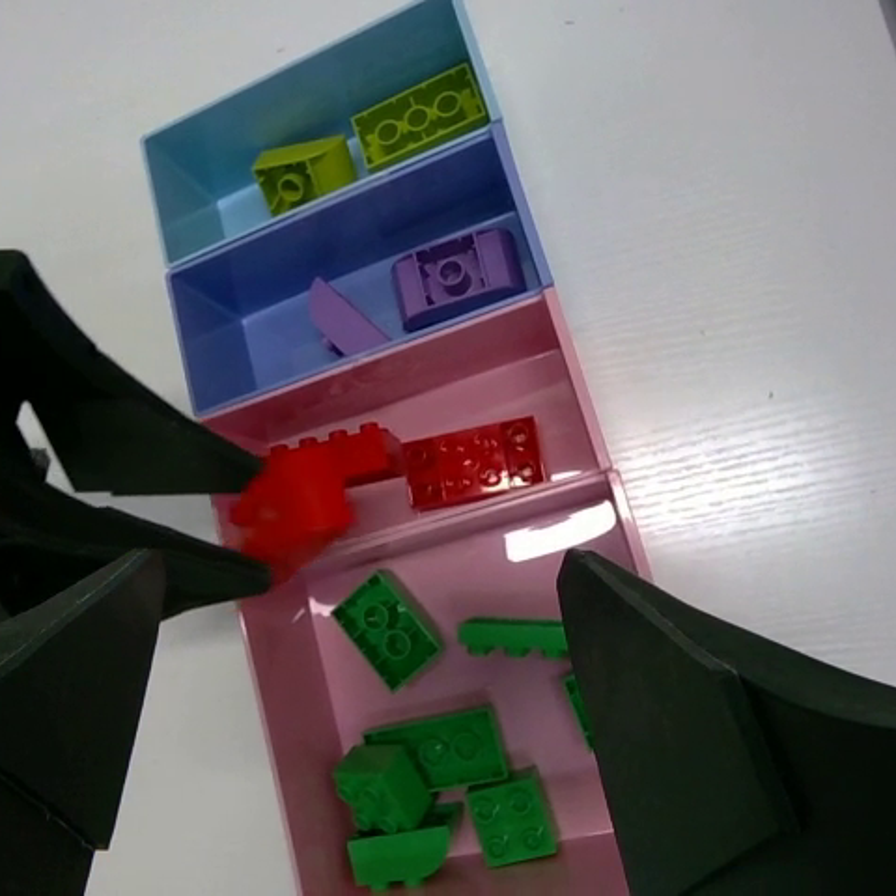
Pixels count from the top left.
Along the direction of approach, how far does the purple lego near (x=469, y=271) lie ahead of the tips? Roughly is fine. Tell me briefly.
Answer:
0.22 meters in the pointing direction.
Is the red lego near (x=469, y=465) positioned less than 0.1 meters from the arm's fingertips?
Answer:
No
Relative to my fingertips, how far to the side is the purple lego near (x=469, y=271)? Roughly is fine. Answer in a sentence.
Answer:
It's 0.05 meters to the right.
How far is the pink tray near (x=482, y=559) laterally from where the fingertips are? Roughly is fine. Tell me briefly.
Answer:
Just about 0.06 meters to the right.
